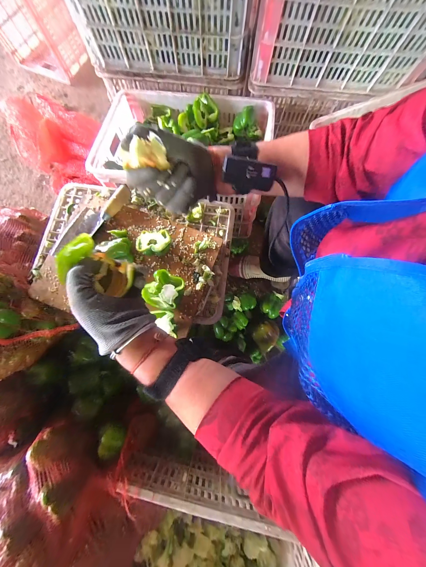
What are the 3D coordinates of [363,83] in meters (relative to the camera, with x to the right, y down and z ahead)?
(0.457, -0.607, 0.578)

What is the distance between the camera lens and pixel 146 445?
49.6cm

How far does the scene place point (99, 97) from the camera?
3.174 feet

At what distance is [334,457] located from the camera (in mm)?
144

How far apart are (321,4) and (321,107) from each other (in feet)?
0.75

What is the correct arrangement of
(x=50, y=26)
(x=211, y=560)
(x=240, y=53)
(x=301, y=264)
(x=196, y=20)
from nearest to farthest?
1. (x=301, y=264)
2. (x=211, y=560)
3. (x=196, y=20)
4. (x=240, y=53)
5. (x=50, y=26)

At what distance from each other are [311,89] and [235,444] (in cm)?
92.3

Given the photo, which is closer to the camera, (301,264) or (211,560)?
(301,264)

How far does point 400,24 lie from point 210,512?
1.18m

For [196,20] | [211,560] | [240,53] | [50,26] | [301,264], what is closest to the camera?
[301,264]

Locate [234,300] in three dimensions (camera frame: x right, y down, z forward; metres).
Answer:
(0.076, 0.061, 0.675)

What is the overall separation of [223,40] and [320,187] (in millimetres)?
605

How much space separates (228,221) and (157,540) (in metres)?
0.75

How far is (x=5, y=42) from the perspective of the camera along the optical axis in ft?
3.03

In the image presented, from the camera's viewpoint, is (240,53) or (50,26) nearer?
(240,53)

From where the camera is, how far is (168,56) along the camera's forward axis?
57.8 centimetres

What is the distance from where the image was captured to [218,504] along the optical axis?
39.6 cm

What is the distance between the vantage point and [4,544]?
33.0cm

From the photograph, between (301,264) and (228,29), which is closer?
(301,264)

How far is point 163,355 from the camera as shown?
0.744ft

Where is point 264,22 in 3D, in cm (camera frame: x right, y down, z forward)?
(13.5, -68.4, 49.8)

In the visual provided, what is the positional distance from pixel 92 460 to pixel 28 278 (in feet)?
1.47

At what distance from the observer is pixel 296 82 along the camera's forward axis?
59.5 centimetres
